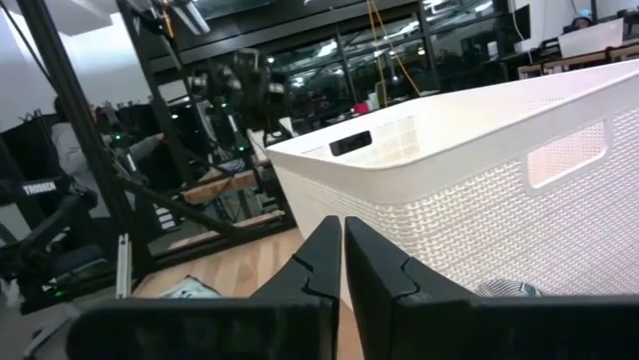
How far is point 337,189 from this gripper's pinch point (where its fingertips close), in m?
0.14

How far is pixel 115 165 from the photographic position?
0.70 m

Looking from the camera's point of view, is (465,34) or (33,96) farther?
(465,34)

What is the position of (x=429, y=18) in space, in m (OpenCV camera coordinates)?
(1.527, -2.215, 4.435)

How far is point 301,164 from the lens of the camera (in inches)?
12.38

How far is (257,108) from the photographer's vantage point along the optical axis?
0.59 m

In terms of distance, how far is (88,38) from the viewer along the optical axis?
11.601 ft

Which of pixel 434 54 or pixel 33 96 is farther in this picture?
pixel 434 54

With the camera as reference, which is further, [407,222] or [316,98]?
[316,98]

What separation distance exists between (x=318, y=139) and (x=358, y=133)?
76mm

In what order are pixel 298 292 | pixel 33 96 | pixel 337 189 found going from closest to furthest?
pixel 298 292 < pixel 337 189 < pixel 33 96

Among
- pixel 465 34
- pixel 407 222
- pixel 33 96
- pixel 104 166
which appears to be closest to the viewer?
pixel 407 222

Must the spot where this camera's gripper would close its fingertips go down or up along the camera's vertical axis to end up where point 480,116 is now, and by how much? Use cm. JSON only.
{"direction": "up", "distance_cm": 10.9}

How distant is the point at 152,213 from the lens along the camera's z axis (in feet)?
2.44

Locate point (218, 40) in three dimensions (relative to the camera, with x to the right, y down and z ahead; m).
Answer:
(-1.387, -1.912, 4.444)

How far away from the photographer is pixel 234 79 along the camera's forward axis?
1.884ft

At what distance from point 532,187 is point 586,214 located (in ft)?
0.23

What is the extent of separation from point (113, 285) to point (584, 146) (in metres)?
0.90

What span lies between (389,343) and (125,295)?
0.75 m

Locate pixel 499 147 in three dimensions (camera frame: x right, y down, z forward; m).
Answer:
(0.112, -0.020, 0.201)

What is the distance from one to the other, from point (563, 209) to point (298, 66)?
469.4 centimetres

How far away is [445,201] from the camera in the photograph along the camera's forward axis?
0.20 m

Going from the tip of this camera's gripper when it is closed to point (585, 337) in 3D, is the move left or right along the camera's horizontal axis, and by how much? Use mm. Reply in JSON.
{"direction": "right", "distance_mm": 19}

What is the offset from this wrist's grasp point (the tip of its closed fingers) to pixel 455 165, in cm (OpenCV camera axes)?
(7.0, -2.7, 8.2)

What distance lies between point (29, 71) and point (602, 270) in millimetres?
4535

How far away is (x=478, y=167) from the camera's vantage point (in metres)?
0.20

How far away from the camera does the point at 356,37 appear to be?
4.54 m
